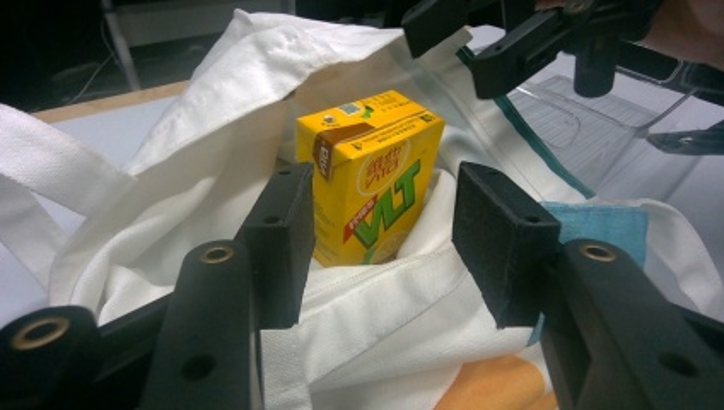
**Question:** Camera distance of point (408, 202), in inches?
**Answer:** ~8.3 inches.

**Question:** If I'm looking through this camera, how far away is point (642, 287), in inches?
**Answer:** ~2.5 inches.

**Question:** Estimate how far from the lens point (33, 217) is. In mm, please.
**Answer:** ~200 millimetres.

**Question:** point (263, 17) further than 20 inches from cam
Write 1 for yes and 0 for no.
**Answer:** 0

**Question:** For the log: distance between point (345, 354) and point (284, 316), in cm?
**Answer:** ~5.7 centimetres.

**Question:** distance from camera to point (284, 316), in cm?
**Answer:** ~8.4 centimetres.

